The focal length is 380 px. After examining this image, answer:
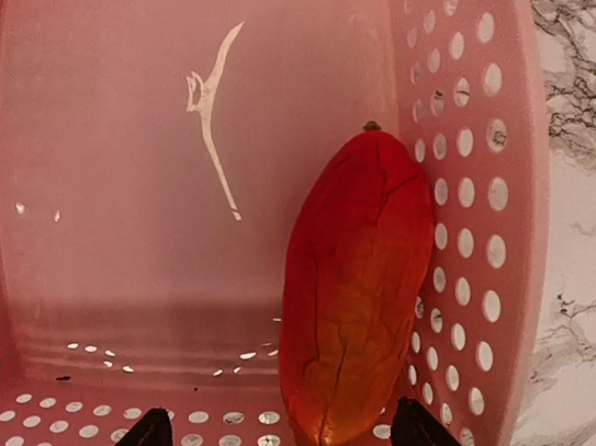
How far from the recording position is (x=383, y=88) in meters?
0.15

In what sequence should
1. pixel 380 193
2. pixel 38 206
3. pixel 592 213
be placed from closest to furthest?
pixel 380 193, pixel 38 206, pixel 592 213

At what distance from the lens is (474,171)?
100 mm

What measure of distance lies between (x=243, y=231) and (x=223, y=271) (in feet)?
0.06

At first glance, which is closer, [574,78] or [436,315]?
[436,315]

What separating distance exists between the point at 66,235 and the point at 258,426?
4.60 inches

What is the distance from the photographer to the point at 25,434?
0.11 meters

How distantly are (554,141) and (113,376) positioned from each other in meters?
0.25

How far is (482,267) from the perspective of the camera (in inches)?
3.82

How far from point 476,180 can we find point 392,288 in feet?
0.13

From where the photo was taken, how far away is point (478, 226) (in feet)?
0.33

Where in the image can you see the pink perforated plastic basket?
(119, 195)

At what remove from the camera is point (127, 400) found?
0.473 ft

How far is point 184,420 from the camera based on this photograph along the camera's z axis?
0.14 m

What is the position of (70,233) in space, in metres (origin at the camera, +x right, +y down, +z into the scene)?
(-0.100, 0.004, 0.147)

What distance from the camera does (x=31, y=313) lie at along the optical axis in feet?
0.49

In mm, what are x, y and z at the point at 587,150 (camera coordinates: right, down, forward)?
(161, -41, 165)

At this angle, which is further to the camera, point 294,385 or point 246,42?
point 246,42
